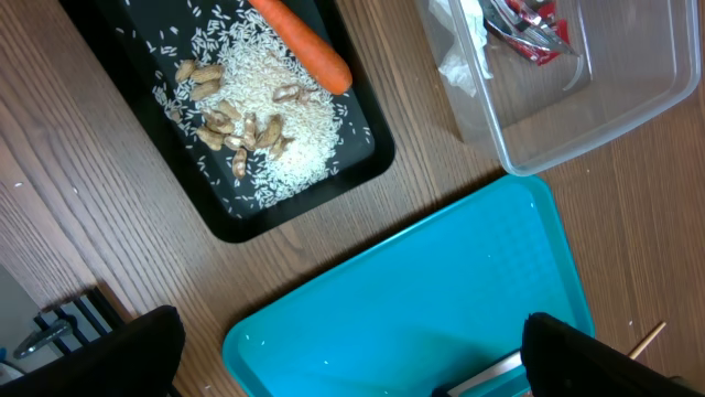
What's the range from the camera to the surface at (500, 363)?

Estimated at 0.475 m.

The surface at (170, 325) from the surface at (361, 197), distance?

That's roughly 0.296 m.

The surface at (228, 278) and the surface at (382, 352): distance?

~0.206 m

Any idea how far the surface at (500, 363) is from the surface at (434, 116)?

They're about 0.342 m apart.

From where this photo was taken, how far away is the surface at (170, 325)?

0.089 m from the camera.

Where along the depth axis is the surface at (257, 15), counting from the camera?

It's about 0.311 m away.

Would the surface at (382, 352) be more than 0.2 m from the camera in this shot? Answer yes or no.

yes

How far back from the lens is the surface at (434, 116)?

Around 0.367 m.

